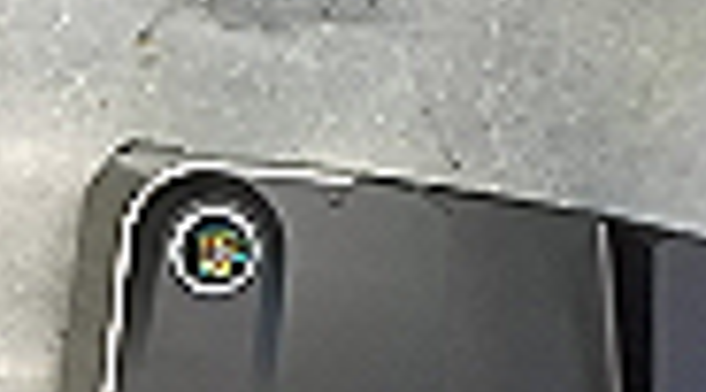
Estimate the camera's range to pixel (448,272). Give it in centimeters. 55.1 centimeters
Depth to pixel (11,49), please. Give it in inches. 25.8 inches
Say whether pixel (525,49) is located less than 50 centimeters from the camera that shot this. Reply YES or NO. NO
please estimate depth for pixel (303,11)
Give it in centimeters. 76.2 centimeters
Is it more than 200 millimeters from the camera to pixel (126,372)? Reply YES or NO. YES
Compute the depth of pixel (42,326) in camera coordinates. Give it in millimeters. 663 millimeters
